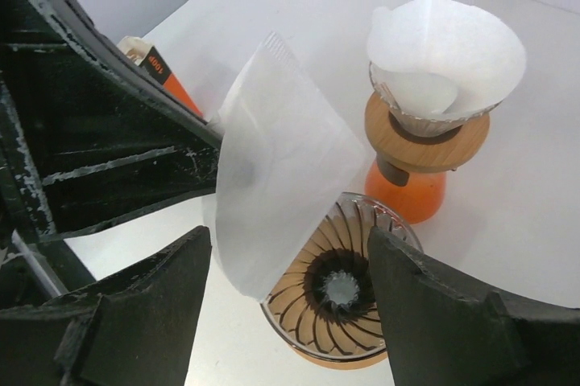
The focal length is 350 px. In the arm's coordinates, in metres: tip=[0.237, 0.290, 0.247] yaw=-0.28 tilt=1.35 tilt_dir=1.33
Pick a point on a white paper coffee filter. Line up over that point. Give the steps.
White paper coffee filter: at (291, 158)
Going straight down, the gripper lands at: (320, 292)
Error right in the picture ≈ 0.001 m
Error up in the picture ≈ 0.036 m
Picture right, in the arm's axes = (cos(yaw), sin(yaw)) = (cos(-0.28), sin(-0.28)) = (0.961, -0.276)
Picture up, in the arm's axes = (-sin(yaw), cos(yaw)) = (0.276, 0.961)
Move = error right · picture right + error up · picture up = 0.001 · (0.961, -0.276) + 0.036 · (0.276, 0.961) = (0.011, 0.034) m
Target = tip + move = (0.237, 0.290) + (0.011, 0.034) = (0.248, 0.324) m
Length of the move = √(0.011² + 0.034²) = 0.036 m
Already lined up (within 0.02 m)? 0.036 ≥ 0.02, so no
